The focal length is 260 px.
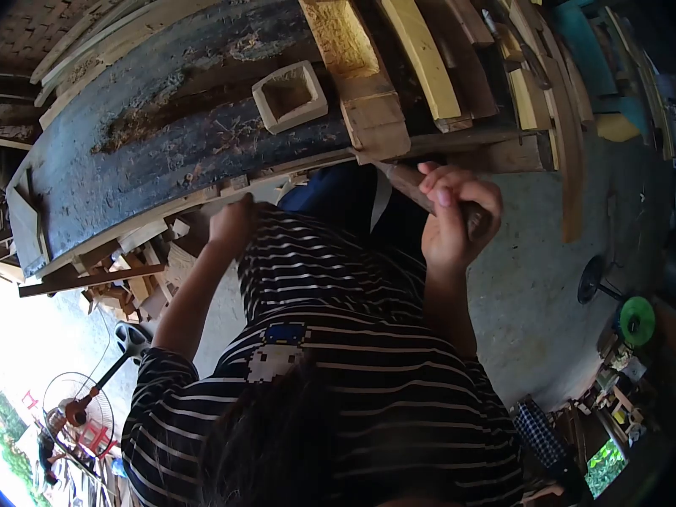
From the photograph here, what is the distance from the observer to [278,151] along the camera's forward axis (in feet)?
1.297

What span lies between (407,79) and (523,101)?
0.249m

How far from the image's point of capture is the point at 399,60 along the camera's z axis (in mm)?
355

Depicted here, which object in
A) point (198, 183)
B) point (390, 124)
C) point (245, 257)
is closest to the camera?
point (390, 124)

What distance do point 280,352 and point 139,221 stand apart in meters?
0.545

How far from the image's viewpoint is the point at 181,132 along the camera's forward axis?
37.1 cm

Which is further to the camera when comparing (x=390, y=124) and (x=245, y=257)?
(x=245, y=257)

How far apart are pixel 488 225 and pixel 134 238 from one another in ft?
4.422

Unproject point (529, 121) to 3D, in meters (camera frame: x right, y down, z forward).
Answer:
(0.386, -0.259, 0.360)

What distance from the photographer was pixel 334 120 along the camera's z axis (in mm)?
387

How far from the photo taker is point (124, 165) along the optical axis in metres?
0.374

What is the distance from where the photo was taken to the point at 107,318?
1.211 metres

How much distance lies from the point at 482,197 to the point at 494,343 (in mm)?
1701

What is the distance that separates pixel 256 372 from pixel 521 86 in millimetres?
621

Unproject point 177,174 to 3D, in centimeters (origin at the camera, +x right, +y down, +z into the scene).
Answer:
(-29.2, -14.7, 39.3)

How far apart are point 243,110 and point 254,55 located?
0.123 m

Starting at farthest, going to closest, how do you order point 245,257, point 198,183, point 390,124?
1. point 245,257
2. point 198,183
3. point 390,124

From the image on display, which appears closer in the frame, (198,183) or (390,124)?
(390,124)

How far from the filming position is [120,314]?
1056mm

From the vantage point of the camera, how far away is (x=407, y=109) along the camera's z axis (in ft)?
1.289

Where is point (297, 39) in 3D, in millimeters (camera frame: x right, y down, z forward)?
(-64, -386, 346)

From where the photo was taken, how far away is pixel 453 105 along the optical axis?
329mm
